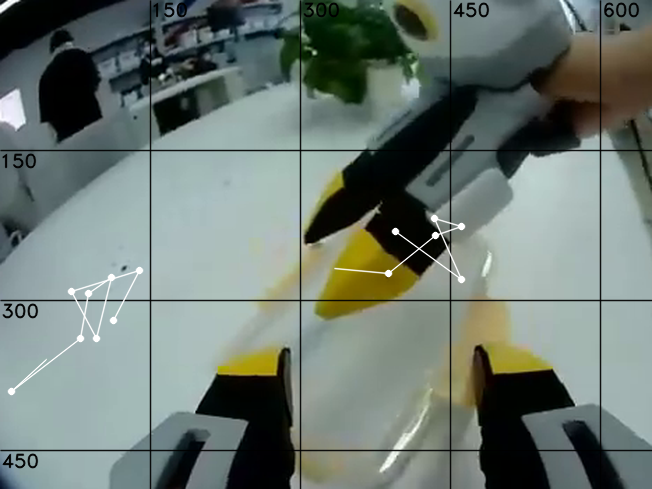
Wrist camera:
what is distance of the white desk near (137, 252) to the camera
0.374 metres

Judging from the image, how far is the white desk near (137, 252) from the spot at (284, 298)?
0.264 metres

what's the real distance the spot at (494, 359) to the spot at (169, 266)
0.357 metres

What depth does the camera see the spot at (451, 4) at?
0.074 metres

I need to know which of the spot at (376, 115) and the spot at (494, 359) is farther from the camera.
the spot at (376, 115)

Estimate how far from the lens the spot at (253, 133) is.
0.655 metres

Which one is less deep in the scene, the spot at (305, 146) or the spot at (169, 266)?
the spot at (169, 266)

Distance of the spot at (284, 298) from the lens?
0.271 metres

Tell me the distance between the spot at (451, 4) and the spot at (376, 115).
0.545 metres

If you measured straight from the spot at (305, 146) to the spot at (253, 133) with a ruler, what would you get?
0.198 metres

